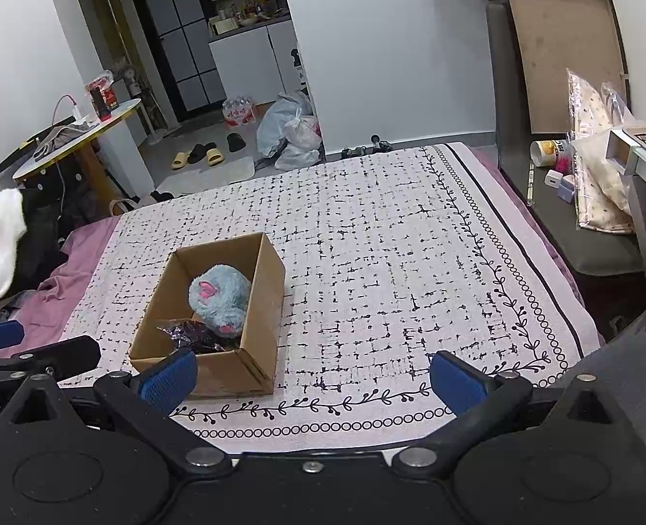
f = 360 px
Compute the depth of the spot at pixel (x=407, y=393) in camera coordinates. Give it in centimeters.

38.8 cm

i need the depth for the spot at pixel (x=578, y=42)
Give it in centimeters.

61.3 cm

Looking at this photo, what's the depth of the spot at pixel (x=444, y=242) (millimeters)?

568 mm

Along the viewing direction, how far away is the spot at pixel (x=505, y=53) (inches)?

26.5 in

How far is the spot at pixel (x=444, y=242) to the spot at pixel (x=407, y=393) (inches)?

10.8 in

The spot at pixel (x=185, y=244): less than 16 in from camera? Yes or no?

no

